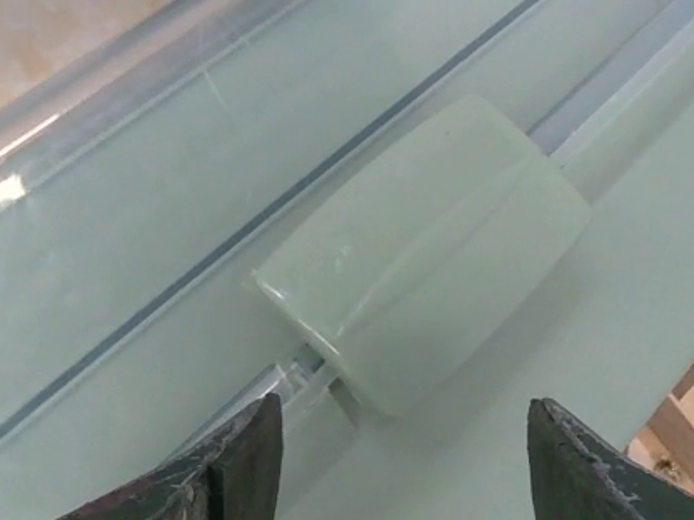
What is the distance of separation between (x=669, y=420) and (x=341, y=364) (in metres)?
0.330

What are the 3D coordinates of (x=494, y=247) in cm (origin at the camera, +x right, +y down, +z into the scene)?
(4.2, -0.3, 19.9)

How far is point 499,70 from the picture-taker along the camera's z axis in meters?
0.258

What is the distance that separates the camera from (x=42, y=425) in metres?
0.206

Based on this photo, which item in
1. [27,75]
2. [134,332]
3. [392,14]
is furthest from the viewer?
[27,75]

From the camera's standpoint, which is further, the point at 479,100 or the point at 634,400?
the point at 634,400

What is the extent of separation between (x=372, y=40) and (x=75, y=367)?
0.137m

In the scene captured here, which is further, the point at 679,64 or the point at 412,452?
the point at 679,64

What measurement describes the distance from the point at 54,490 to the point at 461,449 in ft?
0.385

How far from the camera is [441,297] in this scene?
0.635 ft

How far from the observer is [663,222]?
0.843 ft

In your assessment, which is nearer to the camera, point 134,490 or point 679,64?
point 134,490

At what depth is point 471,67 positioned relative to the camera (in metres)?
0.255

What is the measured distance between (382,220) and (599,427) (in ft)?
0.374

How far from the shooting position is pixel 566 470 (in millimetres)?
105

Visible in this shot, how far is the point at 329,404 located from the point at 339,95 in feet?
0.331

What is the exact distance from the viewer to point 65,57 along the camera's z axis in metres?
0.438

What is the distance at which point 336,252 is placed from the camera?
0.191m

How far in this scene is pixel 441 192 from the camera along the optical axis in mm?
199

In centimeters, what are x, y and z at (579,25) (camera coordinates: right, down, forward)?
(8.8, -8.8, 27.0)

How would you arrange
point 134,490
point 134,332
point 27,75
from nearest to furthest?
point 134,490 < point 134,332 < point 27,75

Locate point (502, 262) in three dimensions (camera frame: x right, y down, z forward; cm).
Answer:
(4.4, 0.1, 19.9)

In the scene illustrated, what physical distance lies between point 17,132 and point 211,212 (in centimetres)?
5.6
